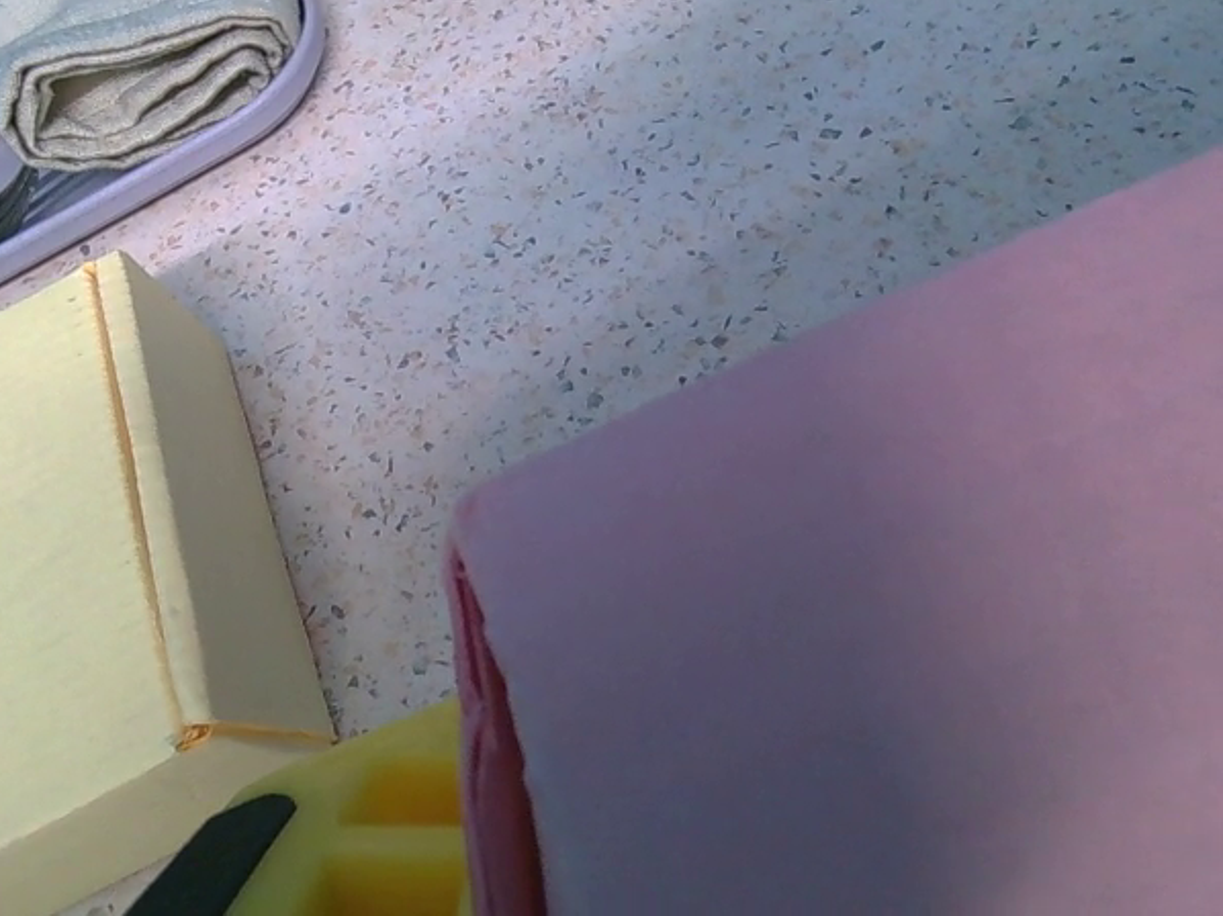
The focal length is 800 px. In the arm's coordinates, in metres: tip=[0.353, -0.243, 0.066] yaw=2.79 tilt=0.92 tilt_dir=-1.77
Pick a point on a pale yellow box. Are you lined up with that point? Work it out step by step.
Pale yellow box: at (117, 671)
Where the gripper would land if it went straight down: (645, 742)
Gap right in the picture: about -0.077 m
Gap up in the picture: about 0.008 m
Picture right, in the arm's axes = (cos(yaw), sin(yaw)) = (cos(2.79), sin(2.79)) = (-0.939, 0.344)
Picture up, in the arm's axes = (-sin(yaw), cos(yaw)) = (-0.344, -0.939)
Move = gap right * picture right + gap up * picture up = -0.077 * (-0.939, 0.344) + 0.008 * (-0.344, -0.939) = (0.070, -0.034) m
Target = tip + move = (0.353, -0.243) + (0.070, -0.034) = (0.423, -0.277) m
Length of the move = sqrt(0.070^2 + (-0.034)^2) = 0.078 m
Lined up (within 0.02 m)? 0.078 >= 0.02, so no
